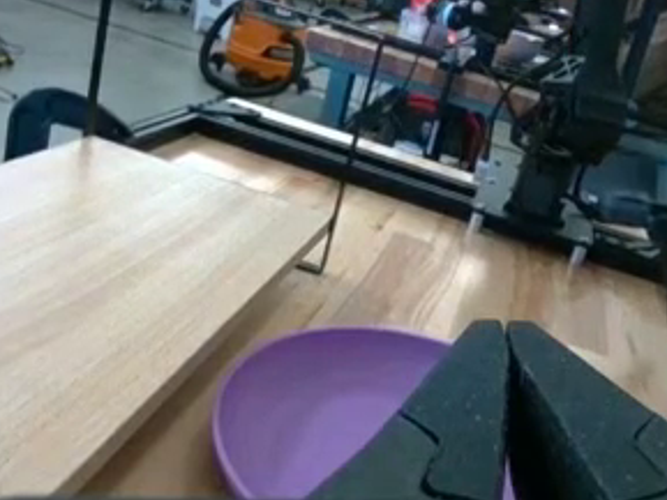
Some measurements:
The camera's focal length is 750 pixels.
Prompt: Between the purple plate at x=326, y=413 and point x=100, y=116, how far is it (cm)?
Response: Roughly 38.4 centimeters.

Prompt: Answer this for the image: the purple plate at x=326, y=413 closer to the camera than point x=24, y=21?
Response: Yes.

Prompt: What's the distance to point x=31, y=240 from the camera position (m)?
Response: I'd say 0.429 meters.

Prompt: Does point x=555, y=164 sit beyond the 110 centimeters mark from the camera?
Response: No.

